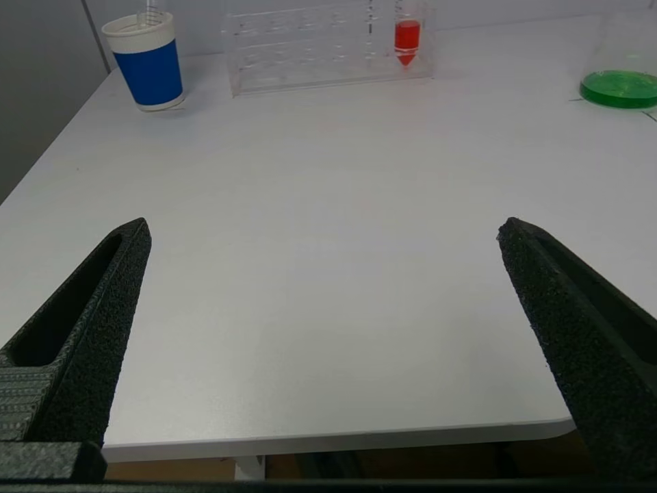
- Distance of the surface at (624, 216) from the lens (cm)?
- Depth: 33.0 centimetres.
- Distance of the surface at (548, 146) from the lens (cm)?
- Depth: 40.5 centimetres.
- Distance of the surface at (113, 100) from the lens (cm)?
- Depth: 55.7 centimetres.
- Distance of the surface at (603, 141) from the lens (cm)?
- Depth: 40.8 centimetres.
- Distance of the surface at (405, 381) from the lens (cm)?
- Depth: 23.7 centimetres.
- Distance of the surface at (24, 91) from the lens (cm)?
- Depth: 72.3 centimetres.
